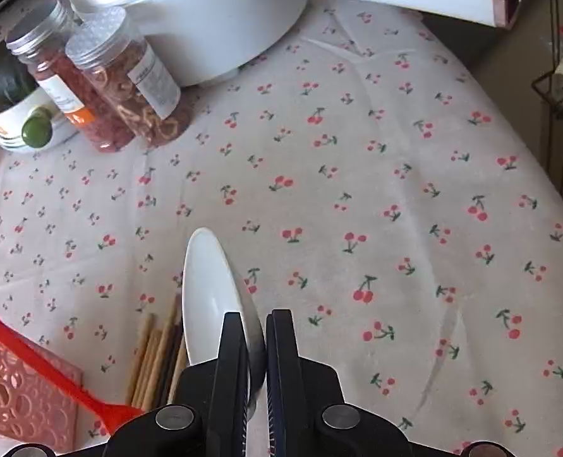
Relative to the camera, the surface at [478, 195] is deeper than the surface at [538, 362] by 7 centimeters.
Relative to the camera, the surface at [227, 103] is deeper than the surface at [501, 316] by 17 centimeters.
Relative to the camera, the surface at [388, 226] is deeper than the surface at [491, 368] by 7 centimeters.
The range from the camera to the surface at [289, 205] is 33 centimeters.
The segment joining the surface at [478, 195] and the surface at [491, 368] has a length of 11 centimeters.
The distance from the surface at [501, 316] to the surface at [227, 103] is 29 centimeters.
